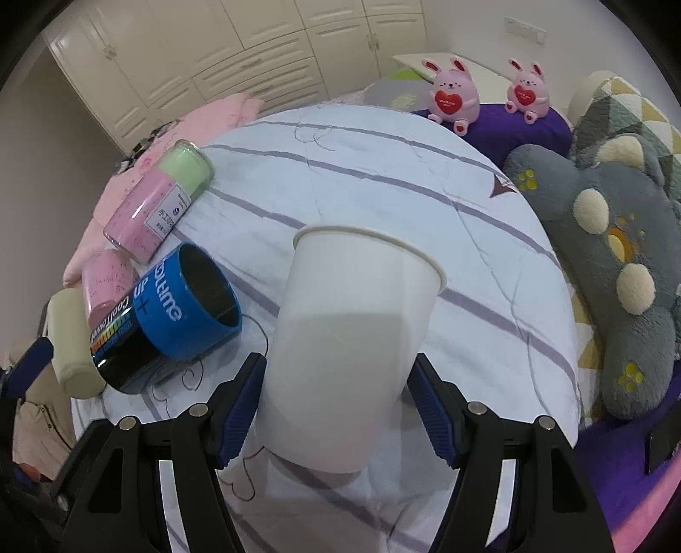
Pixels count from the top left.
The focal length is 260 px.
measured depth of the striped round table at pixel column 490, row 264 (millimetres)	141
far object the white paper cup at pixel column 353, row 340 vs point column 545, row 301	point column 545, row 301
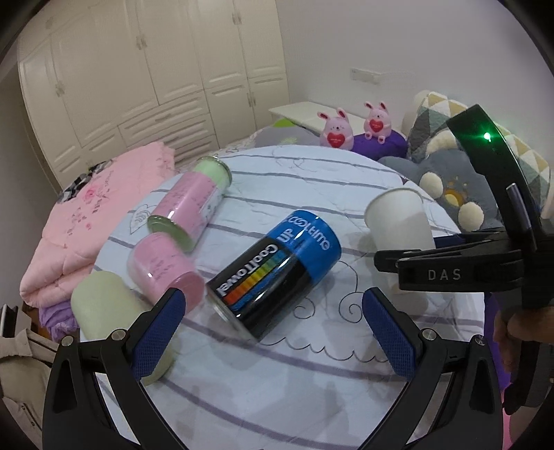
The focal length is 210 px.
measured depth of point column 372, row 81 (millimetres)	931
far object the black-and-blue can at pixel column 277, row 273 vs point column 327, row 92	point column 327, row 92
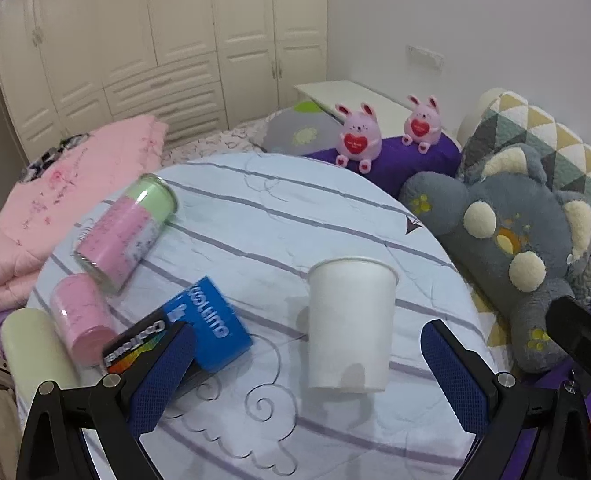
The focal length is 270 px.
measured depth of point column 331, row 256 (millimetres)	269
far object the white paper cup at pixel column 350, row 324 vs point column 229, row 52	point column 229, row 52
